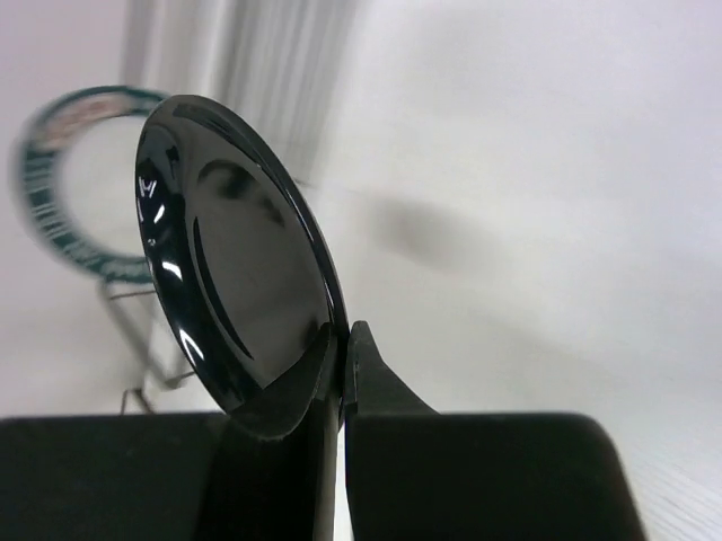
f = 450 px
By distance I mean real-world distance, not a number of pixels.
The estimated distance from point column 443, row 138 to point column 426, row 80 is 5.2 cm.
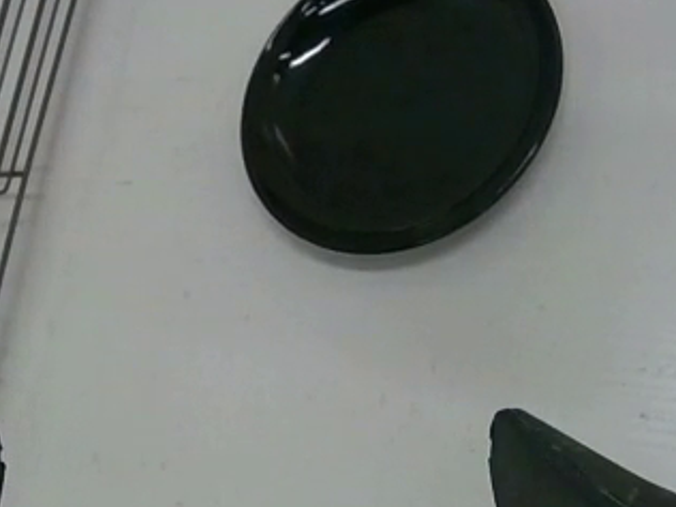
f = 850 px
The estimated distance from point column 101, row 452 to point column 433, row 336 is 17.7 cm.
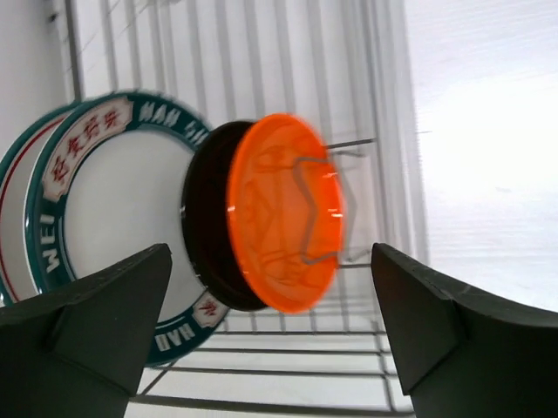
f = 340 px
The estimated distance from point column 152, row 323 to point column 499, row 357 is 11.1 cm.
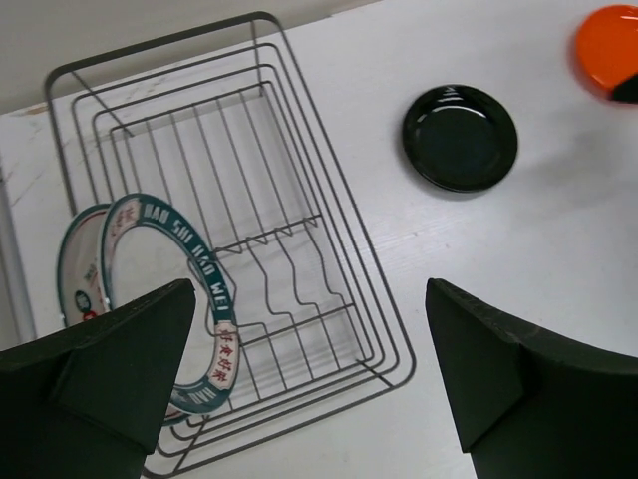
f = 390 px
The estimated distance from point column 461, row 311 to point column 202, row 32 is 45.0 cm.
